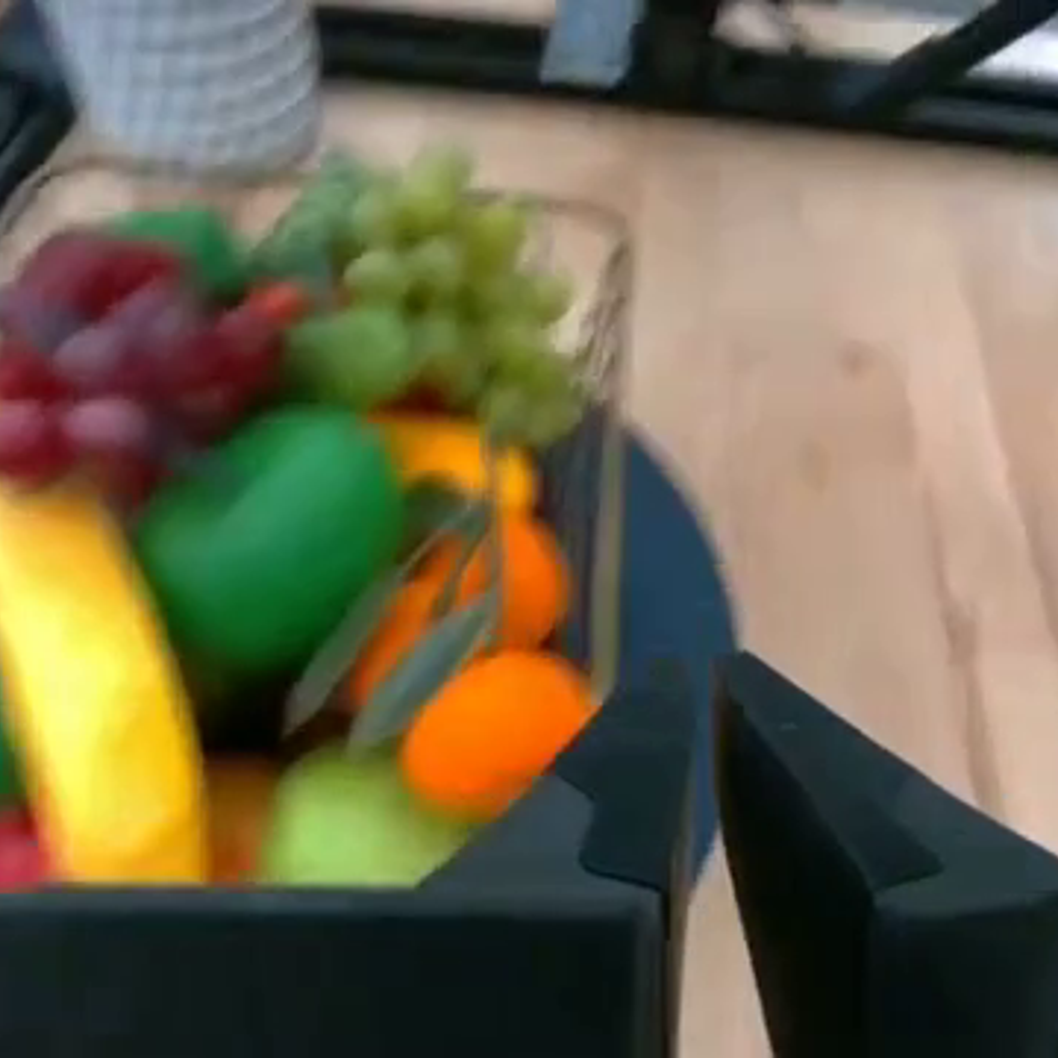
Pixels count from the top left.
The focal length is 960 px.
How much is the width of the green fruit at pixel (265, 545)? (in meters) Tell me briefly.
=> The width across the green fruit at pixel (265, 545) works out to 0.069m.
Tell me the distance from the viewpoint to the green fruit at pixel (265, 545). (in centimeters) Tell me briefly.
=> From the viewpoint of this photo, the green fruit at pixel (265, 545) is 23.7cm away.
